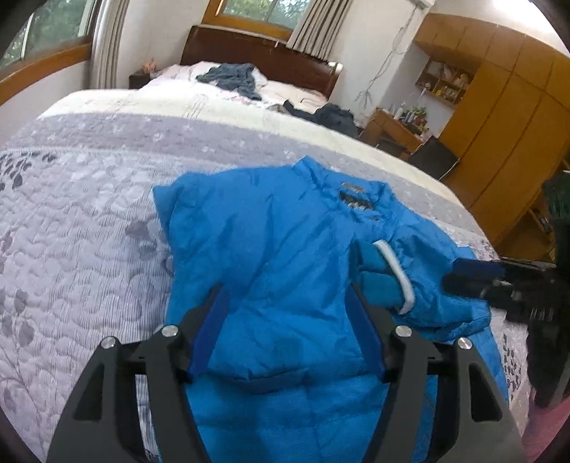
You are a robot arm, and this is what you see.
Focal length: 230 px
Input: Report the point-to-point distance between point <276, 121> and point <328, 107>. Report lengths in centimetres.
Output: 34 centimetres
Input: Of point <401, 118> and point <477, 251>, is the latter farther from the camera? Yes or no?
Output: No
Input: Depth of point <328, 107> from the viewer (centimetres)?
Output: 72 centimetres
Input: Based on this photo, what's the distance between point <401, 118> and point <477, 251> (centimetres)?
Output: 280 centimetres
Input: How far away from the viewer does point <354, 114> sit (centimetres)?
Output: 266 centimetres
